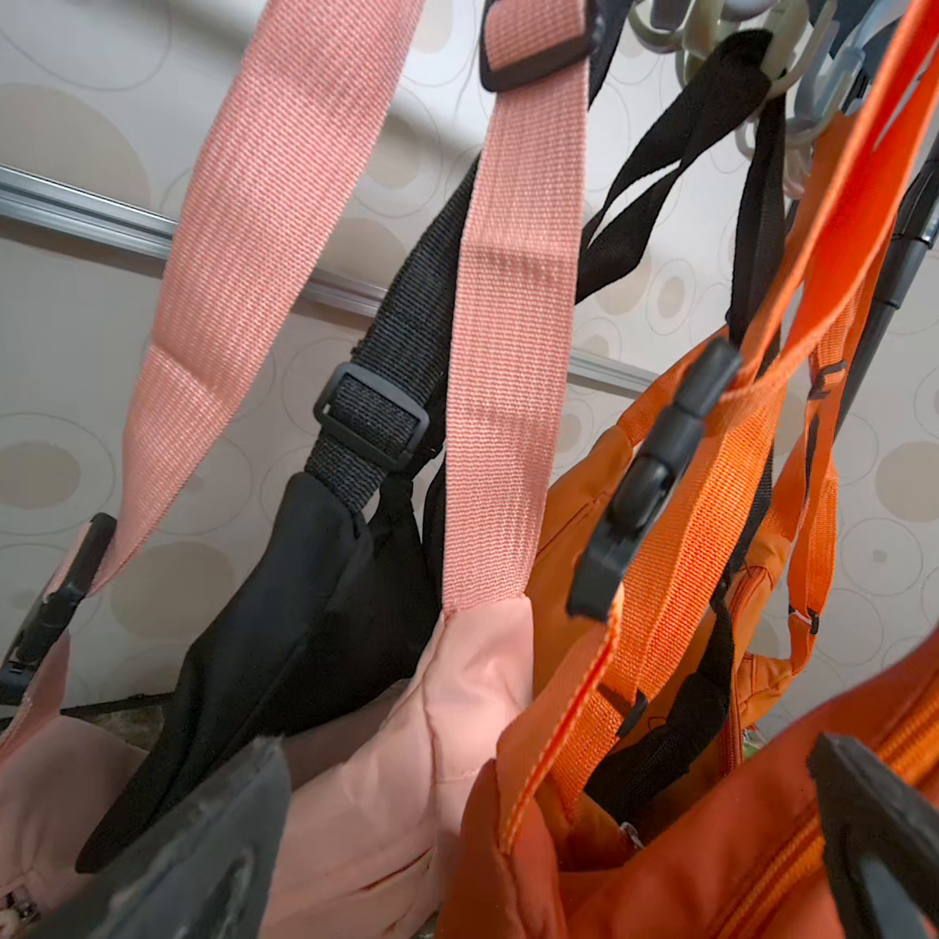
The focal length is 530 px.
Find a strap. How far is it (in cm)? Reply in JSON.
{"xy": [519, 246], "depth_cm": 16.5}
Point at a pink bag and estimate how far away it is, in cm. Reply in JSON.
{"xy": [509, 369], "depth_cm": 17.1}
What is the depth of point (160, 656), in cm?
55.2
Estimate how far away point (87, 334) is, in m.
0.42
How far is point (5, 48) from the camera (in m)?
0.34
